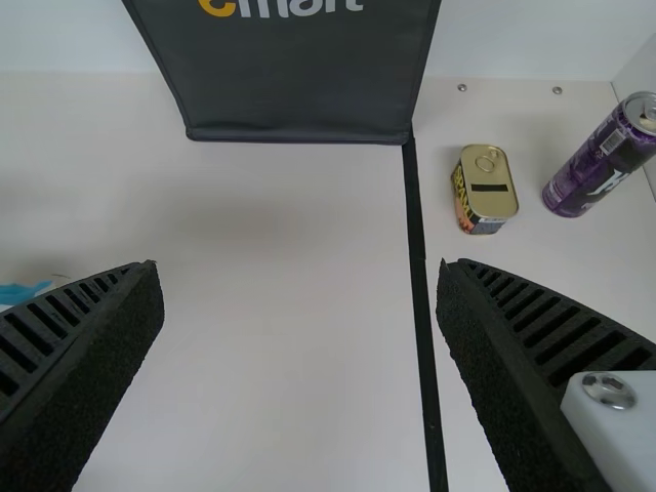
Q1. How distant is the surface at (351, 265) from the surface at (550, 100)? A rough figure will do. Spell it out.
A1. forty centimetres

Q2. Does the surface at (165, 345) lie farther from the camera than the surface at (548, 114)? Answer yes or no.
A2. no

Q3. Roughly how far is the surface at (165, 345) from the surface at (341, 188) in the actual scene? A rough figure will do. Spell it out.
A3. twenty-eight centimetres

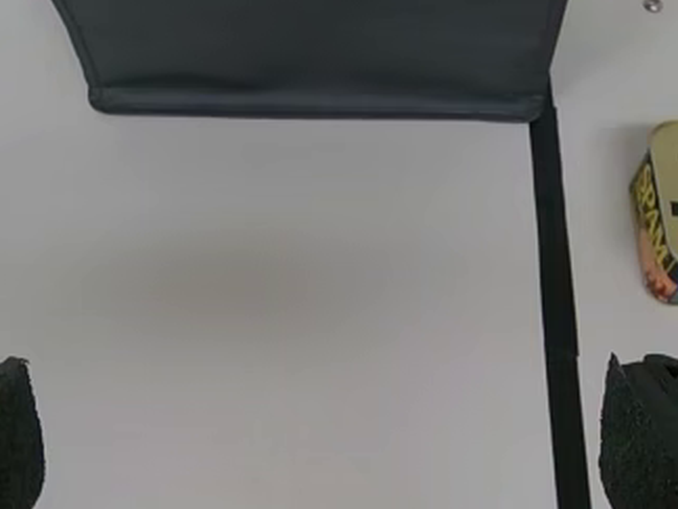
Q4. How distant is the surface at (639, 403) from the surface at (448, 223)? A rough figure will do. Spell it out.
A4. forty-two centimetres

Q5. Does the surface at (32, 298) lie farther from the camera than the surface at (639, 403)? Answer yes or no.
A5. yes

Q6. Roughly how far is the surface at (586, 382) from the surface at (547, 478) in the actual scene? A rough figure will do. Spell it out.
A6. six centimetres

